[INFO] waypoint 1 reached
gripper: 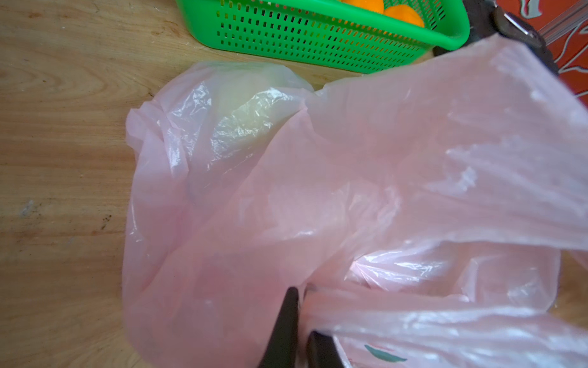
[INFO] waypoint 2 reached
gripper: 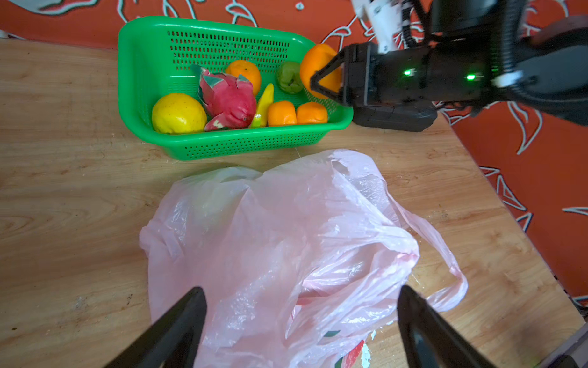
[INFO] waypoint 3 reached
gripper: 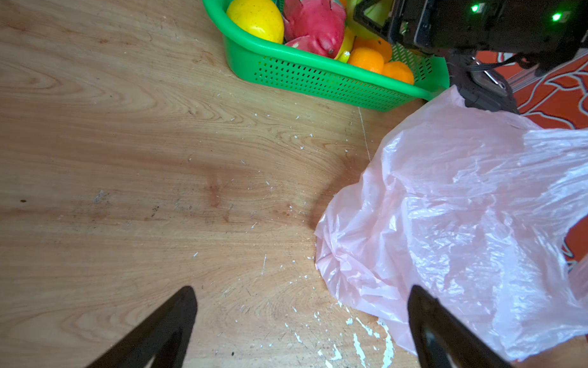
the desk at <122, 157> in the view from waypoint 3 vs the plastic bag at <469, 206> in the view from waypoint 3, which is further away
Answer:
the desk
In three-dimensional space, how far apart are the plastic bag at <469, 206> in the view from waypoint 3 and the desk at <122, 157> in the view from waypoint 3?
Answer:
roughly 13.8in
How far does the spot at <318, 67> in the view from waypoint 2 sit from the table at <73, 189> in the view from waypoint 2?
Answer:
roughly 15.4in
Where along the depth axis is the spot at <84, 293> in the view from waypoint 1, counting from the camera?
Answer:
roughly 6.3in
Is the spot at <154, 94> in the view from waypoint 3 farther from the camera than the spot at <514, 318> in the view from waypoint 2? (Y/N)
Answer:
N
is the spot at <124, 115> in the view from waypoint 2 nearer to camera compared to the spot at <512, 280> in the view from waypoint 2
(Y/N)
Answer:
Y
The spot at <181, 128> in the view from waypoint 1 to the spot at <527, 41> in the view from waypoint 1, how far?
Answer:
roughly 23.4in
